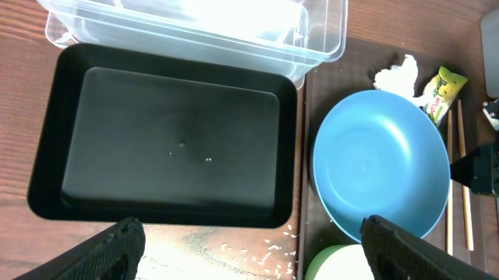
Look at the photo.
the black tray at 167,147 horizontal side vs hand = Left
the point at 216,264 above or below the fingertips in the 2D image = Below
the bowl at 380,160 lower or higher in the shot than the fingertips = Higher
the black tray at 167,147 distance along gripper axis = 20.3 cm
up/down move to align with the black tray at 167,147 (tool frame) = Down by 7.2 cm
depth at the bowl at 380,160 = 36.9 cm
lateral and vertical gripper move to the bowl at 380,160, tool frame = Right by 18.8 cm / down by 11.7 cm
